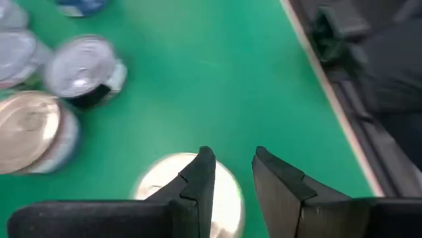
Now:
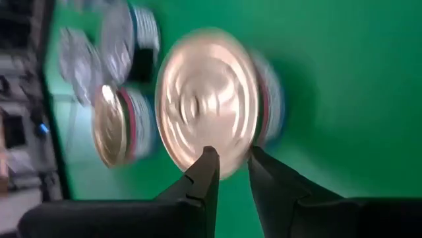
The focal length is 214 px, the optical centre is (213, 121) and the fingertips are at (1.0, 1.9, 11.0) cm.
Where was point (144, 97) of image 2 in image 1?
[77, 121]
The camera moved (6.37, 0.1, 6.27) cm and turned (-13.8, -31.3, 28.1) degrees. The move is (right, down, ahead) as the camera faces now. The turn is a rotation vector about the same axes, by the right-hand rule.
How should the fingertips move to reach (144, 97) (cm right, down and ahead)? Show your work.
Same point in image 1: (77, 121)
Lens distortion: small
With the camera's turn undone = (77, 121) rotated by (13.8, 31.3, -28.1) degrees = (207, 102)
Disparity in x = 207 - 144 = 63 px
Pixels from centre = 207 - 213 = -6 px
Depth = (focal length * move right - pixels from centre * move ahead) / disparity = (214 * 6.37 - (-6) * 6.27) / 63 = (1363.18 - (-37.62)) / 63 = 1400.8 / 63 = 22.2 cm
Right of the camera = (x - centre x) * depth / focal length = (144 - 213) * 22.2 / 214 = -7.2 cm
Down from the camera = (y - centre y) * depth / focal length = (97 - 121) * 22.2 / 214 = -2.5 cm
From the fingertips = (right, down, depth) - fingertips = (-7.2, -2.5, 22.2) - (1.0, 1.9, 11.0) = (-8.2, -4.4, 11.2) cm
Between the fingers? no
